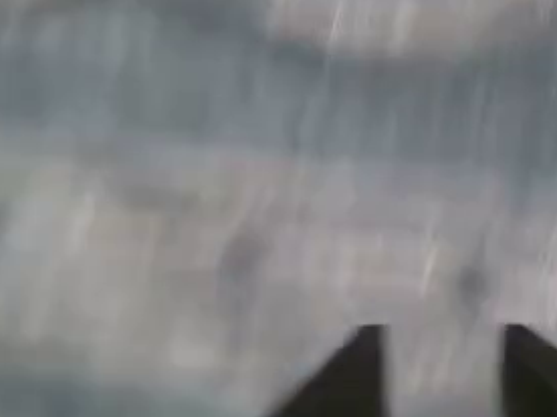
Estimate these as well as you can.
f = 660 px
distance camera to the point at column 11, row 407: 28 centimeters.
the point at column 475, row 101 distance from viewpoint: 25 centimeters.
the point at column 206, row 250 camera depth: 27 centimeters.
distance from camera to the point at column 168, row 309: 27 centimeters.
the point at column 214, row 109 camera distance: 27 centimeters.
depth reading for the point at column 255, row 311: 26 centimeters.
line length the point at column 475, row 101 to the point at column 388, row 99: 3 centimeters.
